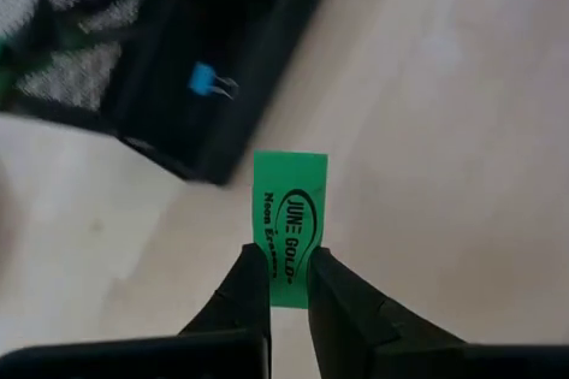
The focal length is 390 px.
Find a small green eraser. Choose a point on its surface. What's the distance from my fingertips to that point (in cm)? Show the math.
Where the fingertips would meet: at (293, 261), depth: about 11.0 cm
Small green eraser: at (290, 218), depth: about 10.4 cm
Forward = object depth - fingertip depth = 10.4 - 11.0 = -0.6 cm
Right of the fingertips: about -0.1 cm
Down from the fingertips: about -1.2 cm
Straight-line distance = sqrt(forward^2 + right^2 + down^2) = sqrt((-0.6)^2 + (-0.1)^2 + (-1.2)^2) = 1.3 cm
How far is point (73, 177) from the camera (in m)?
0.261
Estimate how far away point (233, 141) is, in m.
0.203
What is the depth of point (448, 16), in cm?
17.6
